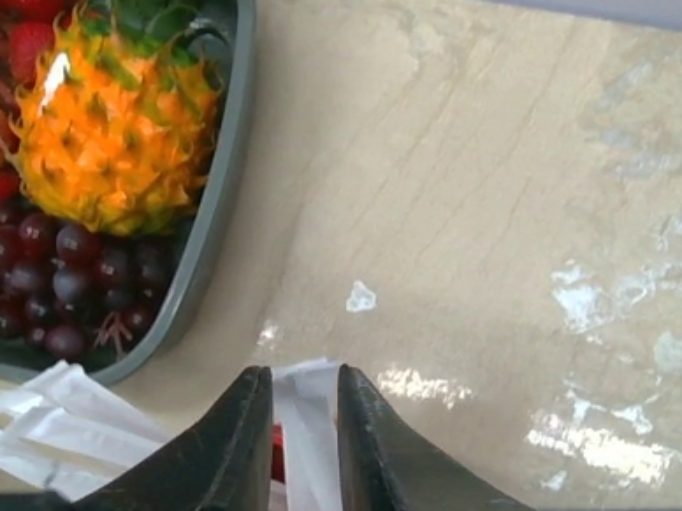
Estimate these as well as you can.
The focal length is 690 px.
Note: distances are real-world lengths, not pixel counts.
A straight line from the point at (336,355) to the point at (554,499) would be 13.1 centimetres long.
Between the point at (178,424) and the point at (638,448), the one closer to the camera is the point at (638,448).
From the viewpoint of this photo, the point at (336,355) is 37.2 centimetres away.
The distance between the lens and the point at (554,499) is 33.4 centimetres.
